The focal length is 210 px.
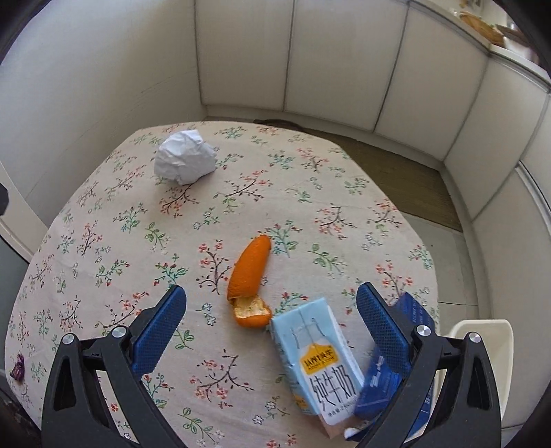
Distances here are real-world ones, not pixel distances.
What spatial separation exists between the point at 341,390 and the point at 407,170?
0.94 metres

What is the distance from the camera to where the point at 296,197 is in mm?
270

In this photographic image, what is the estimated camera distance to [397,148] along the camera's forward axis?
81.4cm

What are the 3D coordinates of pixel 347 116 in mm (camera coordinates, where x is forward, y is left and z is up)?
(762, -318, 467)

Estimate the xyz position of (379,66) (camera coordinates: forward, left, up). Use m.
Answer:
(0.539, -0.401, 0.599)

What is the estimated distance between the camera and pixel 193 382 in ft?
0.47

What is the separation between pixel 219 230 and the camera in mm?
237

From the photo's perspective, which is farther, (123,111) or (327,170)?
(123,111)

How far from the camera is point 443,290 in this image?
1.539ft

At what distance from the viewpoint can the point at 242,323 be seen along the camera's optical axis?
164mm

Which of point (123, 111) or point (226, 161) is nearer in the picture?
point (226, 161)

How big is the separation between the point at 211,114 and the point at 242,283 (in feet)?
3.28

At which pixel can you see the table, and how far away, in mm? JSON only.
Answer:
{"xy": [103, 241], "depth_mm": 216}

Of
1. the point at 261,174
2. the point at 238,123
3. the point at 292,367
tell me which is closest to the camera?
the point at 292,367

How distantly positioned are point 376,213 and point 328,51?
2.251 ft

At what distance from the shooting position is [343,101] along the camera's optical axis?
2.331 ft

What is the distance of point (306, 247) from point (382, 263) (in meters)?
0.10

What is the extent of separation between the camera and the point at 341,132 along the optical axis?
2.785 ft
